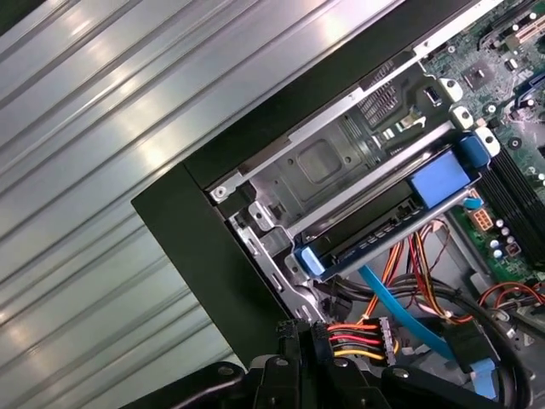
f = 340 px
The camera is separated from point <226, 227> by 17.7 centimeters.
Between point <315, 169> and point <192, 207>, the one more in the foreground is point <192, 207>.
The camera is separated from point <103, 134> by 35.9 centimeters.
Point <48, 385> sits 37.7 centimeters from the camera.
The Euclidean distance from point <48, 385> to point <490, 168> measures 52.0 centimeters.
